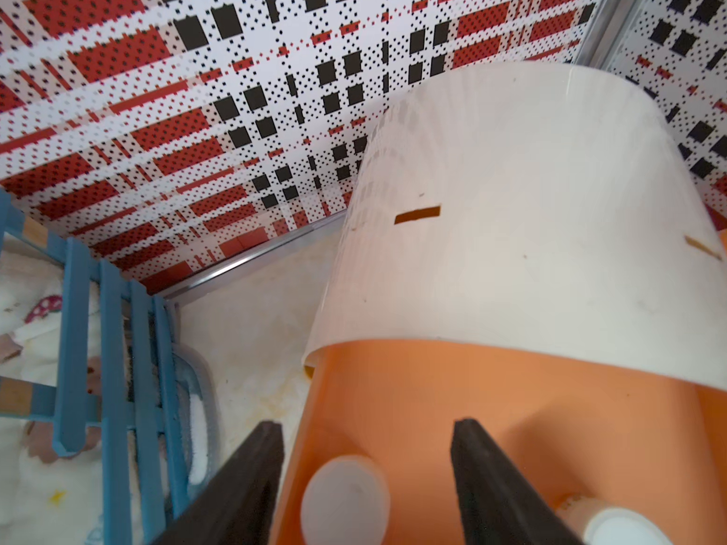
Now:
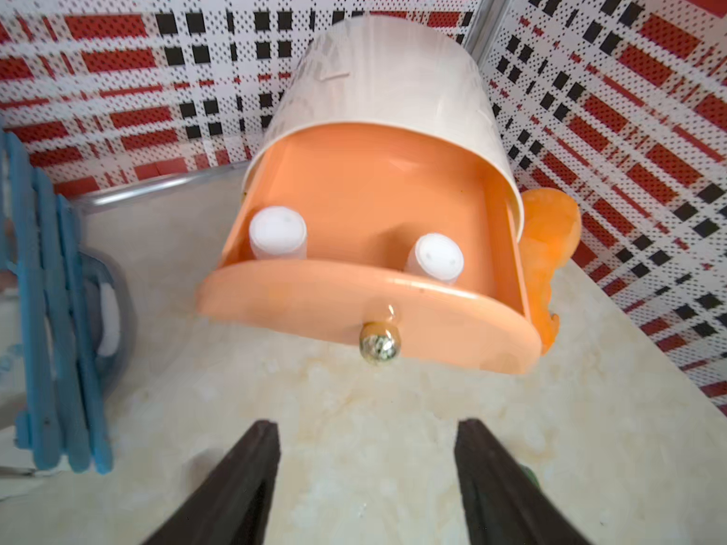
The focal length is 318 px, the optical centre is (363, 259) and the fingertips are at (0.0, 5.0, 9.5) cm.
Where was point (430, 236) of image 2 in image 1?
[606, 519]
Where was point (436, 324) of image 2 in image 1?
out of view
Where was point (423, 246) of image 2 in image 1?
[596, 539]
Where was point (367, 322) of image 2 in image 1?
out of view
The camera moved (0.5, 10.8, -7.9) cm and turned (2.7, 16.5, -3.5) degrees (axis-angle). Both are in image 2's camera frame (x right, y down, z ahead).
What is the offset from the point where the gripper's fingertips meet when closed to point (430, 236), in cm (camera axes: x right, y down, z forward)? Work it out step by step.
In image 1: (606, 519)
Lens distortion: small
With the camera's turn undone = (606, 519) rotated by (-2.7, -16.5, 3.5) degrees = (476, 514)
Shift in y = 514 - 236 = 278 px
Pixels from centre = 514 - 259 = 255 px
Depth = (focal length * move down - pixels from centre * move ahead) / shift = (318 * 10.8 - 255 * (-7.9)) / 278 = (3434.4 - (-2014.5)) / 278 = 5448.9 / 278 = 19.6 cm
Right of the camera = (x - centre x) * depth / focal length = (430 - 363) * 19.6 / 318 = 4.1 cm
Down from the camera = (y - centre y) * depth / focal length = (236 - 259) * 19.6 / 318 = -1.4 cm
Offset = (right, down, depth) - fingertips = (4.1, -1.4, 19.6) - (0.0, 5.0, 9.5) = (4.1, -6.4, 10.1) cm
Between the fingers? no
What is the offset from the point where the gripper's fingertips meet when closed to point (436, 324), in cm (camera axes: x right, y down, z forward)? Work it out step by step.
In image 1: out of view, so can't triangulate
Depth: about 16.1 cm
Right of the camera: about 3.7 cm
Down from the camera: about 3.1 cm
Offset = (right, down, depth) - fingertips = (3.7, 3.1, 16.1) - (0.0, 5.0, 9.5) = (3.7, -1.9, 6.6) cm
Between the fingers? no
